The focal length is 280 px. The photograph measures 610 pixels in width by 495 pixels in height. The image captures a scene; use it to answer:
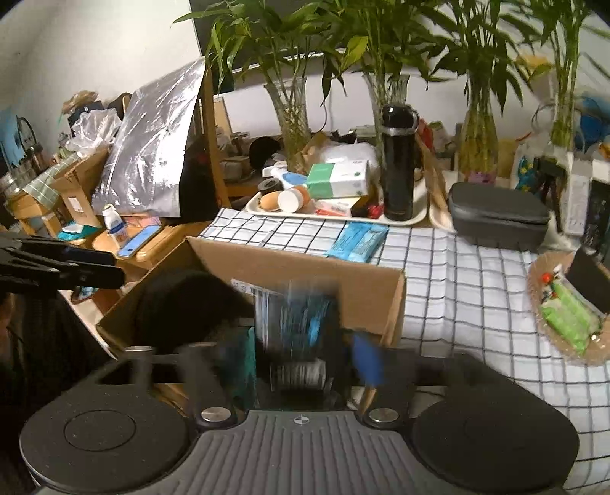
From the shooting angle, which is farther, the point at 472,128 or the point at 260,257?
the point at 472,128

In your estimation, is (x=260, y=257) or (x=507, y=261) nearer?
(x=260, y=257)

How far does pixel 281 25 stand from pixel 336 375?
2.294ft

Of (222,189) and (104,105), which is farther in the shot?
(104,105)

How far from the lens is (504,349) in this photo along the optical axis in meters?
0.31

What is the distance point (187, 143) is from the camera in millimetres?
746

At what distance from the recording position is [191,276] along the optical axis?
0.29 metres

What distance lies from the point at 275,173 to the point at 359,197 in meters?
0.30

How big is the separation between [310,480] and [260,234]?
1.980ft

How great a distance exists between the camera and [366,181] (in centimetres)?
57.0

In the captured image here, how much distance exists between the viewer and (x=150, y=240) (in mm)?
755

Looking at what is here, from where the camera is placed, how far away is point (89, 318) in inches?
36.57

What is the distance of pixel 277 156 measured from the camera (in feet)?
3.24

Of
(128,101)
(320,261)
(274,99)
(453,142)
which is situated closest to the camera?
(320,261)

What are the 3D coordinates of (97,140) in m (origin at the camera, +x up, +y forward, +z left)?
(0.499, 0.843, 0.813)

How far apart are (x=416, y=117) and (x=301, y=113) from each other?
13.92 inches

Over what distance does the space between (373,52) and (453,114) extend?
63.6 cm

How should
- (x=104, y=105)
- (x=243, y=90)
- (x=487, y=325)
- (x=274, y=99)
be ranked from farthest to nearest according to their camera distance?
(x=104, y=105), (x=243, y=90), (x=274, y=99), (x=487, y=325)

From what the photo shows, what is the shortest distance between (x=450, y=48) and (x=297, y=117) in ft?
1.41

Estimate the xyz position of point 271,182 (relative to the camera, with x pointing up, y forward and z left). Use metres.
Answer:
(0.217, 0.723, 0.079)

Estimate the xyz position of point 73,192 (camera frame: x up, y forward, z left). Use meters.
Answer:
(0.305, 0.880, 0.952)

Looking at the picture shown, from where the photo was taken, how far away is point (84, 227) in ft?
3.03

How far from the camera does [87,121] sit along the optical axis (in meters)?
0.86
